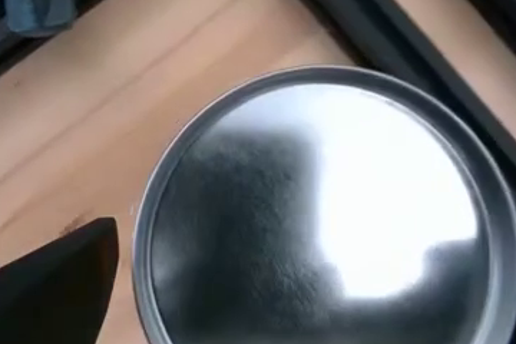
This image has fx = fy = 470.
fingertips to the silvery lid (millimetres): 25
